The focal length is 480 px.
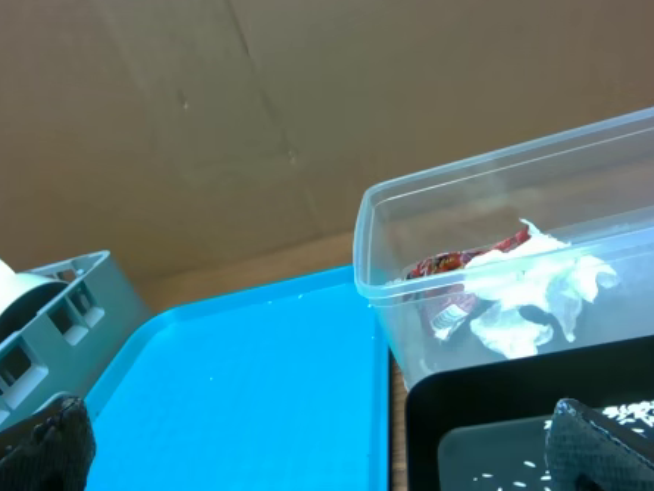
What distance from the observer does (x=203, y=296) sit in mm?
620

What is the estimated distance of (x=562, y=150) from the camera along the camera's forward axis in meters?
0.413

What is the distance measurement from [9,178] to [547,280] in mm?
725

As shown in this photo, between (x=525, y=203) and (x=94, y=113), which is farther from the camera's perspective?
(x=94, y=113)

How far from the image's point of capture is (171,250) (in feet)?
2.296

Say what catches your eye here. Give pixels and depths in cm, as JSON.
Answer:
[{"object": "wrapper", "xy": [497, 281], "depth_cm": 27.7}]

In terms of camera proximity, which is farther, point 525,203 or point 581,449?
point 525,203

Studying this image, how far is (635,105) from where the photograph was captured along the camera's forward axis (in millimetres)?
527

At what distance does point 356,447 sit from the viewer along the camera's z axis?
1.040 feet

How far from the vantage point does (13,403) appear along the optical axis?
1.350 ft

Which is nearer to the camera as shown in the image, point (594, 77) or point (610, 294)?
point (610, 294)

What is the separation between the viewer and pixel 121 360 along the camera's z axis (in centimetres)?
51.2

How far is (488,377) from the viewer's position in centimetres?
29.0

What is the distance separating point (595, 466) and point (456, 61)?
1.707ft

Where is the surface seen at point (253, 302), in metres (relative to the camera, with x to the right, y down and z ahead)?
(-0.084, 0.064, 0.542)

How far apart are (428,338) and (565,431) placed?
0.220 metres

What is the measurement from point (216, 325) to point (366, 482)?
0.289m

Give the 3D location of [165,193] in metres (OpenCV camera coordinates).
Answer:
(-0.224, -0.072, 0.655)
